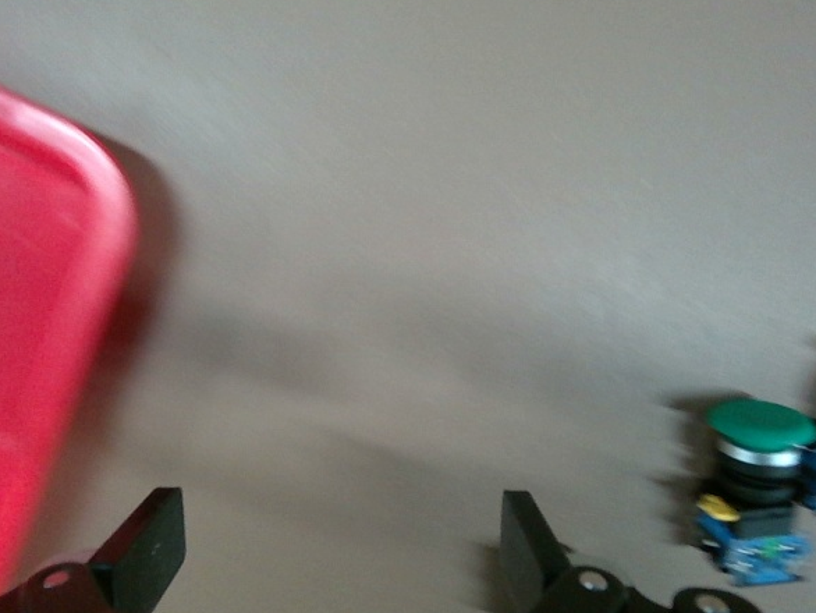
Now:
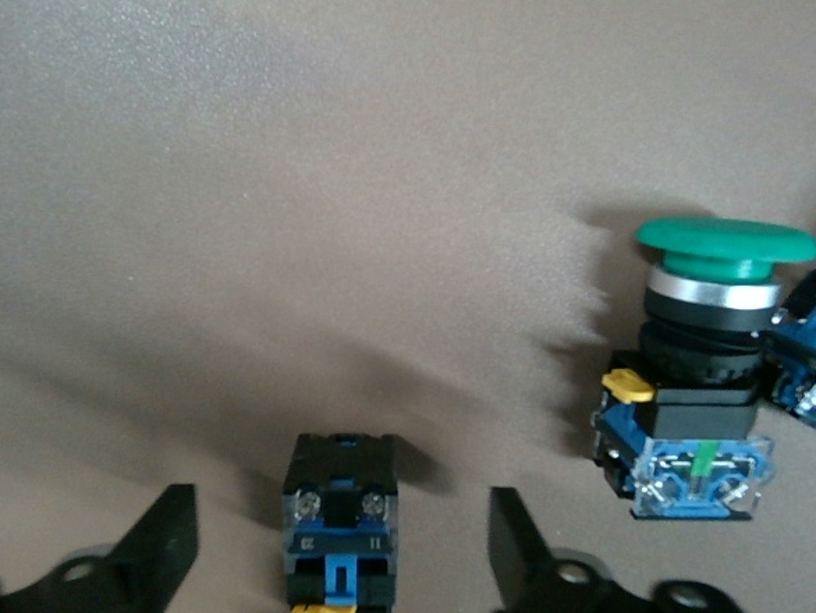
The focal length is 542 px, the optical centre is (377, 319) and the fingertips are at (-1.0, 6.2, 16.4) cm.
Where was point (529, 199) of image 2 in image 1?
[631, 397]
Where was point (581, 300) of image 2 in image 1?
[674, 451]
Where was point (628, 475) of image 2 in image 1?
[721, 558]
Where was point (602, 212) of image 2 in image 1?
[679, 401]
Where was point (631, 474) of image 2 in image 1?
[723, 558]
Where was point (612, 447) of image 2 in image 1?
[705, 538]
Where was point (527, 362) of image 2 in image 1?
[642, 489]
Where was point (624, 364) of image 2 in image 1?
[710, 491]
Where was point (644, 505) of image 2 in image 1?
[737, 577]
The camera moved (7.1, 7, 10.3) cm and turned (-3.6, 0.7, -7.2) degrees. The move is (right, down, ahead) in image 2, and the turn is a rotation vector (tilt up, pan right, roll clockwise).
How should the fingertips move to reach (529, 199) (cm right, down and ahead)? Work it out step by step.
Match in image 1: (631, 397)
Lens distortion: small
With the camera's turn undone = (631, 397) rotated by (3.6, -0.7, 7.2) degrees = (611, 393)
Disparity in y = 393 - 199 = 194 px
Pixels from centre = 393 - 319 = 74 px
Depth = (focal length * move down - pixels from centre * move ahead) / disparity = (542 * 7 - 74 * 10.3) / 194 = (3794 - 762.2) / 194 = 3031.8 / 194 = 15.6 cm
Right of the camera = (x - centre x) * depth / focal length = (529 - 377) * 15.6 / 542 = 4.4 cm
Down from the camera = (y - centre y) * depth / focal length = (199 - 319) * 15.6 / 542 = -3.5 cm
From the fingertips = (right, down, depth) - fingertips = (4.4, -3.5, 15.6) - (-1.0, 6.2, 16.4) = (5.4, -9.7, -0.8) cm
Would closing now pinch that exact spot? no
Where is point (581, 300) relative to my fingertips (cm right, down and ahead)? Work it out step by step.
Match in image 1: (674, 451)
Lens distortion: small
With the camera's turn undone = (674, 451) rotated by (3.6, -0.7, 7.2) degrees = (645, 450)
Disparity in y = 450 - 300 = 150 px
Pixels from centre = 450 - 319 = 131 px
Depth = (focal length * move down - pixels from centre * move ahead) / disparity = (542 * 7 - 131 * 10.3) / 150 = (3794 - 1349.3) / 150 = 2444.7 / 150 = 16.3 cm
Right of the camera = (x - centre x) * depth / focal length = (581 - 377) * 16.3 / 542 = 6.1 cm
Down from the camera = (y - centre y) * depth / focal length = (300 - 319) * 16.3 / 542 = -0.6 cm
From the fingertips = (right, down, depth) - fingertips = (6.1, -0.6, 16.3) - (-1.0, 6.2, 16.4) = (7.1, -6.8, -0.1) cm
Would closing now pinch that exact spot? no
